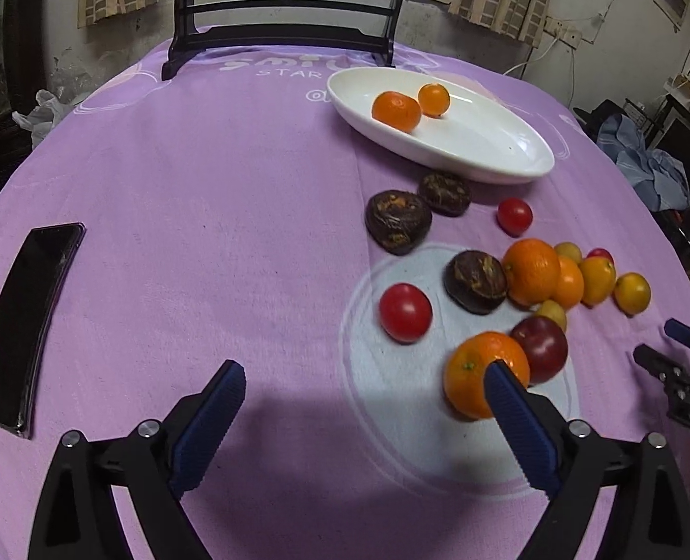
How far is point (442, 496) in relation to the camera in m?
0.118

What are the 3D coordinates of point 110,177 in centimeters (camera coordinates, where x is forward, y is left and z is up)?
(20.7, 20.7, 8.9)

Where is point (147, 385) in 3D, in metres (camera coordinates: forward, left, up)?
(0.131, 0.102, -0.054)

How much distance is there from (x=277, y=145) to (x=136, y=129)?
167 millimetres

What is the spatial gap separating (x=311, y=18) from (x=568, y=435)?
1.196 m

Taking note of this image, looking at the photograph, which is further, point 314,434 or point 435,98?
point 435,98

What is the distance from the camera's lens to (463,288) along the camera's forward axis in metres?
0.173

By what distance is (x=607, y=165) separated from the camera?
0.381 meters

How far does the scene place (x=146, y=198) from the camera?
0.199 meters

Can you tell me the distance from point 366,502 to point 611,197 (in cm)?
47.3

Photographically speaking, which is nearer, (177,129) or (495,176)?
(495,176)

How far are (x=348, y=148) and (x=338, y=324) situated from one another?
168mm

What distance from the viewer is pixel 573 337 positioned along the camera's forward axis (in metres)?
0.181

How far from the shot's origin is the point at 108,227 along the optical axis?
18.0 cm

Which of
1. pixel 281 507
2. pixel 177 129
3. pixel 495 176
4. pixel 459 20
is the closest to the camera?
pixel 281 507

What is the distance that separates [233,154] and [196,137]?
0.054 m

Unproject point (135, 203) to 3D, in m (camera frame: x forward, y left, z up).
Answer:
(0.195, 0.161, 0.058)

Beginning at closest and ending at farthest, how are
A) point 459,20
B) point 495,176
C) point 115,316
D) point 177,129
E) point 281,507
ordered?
1. point 281,507
2. point 115,316
3. point 495,176
4. point 177,129
5. point 459,20

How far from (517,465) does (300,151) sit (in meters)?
0.276

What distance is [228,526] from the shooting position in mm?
100

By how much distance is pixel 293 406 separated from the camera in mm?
139

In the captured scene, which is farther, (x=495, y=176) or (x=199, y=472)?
(x=495, y=176)

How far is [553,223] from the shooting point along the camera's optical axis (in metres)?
0.254
